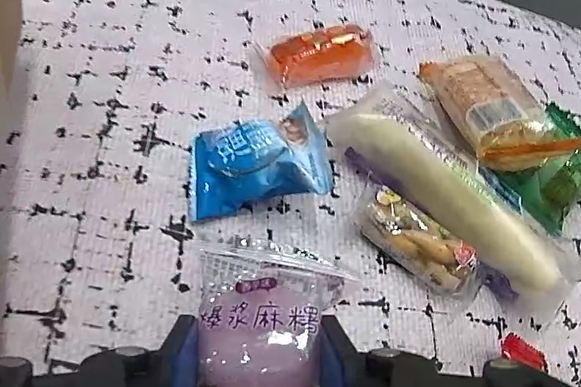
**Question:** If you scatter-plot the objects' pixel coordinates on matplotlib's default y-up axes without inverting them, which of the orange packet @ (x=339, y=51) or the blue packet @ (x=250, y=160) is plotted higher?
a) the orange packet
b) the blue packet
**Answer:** b)

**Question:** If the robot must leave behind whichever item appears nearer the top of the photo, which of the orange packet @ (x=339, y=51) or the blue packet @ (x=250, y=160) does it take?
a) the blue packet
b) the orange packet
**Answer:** a)

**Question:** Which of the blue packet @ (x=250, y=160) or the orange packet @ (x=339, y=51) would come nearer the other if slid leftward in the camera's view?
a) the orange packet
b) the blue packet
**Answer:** a)

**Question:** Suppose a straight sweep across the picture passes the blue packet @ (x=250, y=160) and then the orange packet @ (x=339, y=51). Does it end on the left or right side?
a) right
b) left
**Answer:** a)

